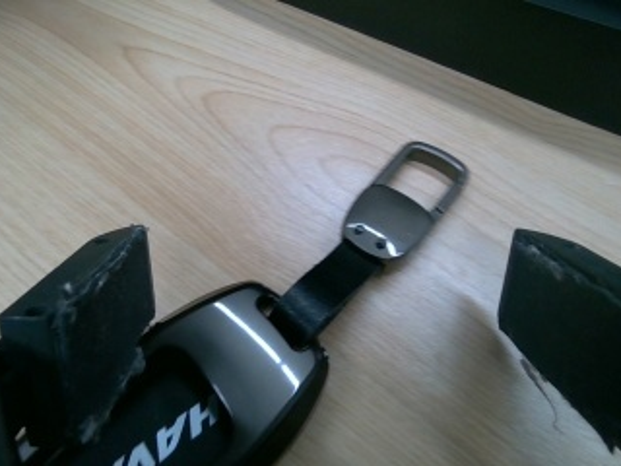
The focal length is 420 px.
1. The silver carabiner key clip @ column 387, row 226 — depth, in centimetres?
11.1cm
2. Check whether the width of the silver carabiner key clip @ column 387, row 226 is under 5cm. (yes/no)
yes
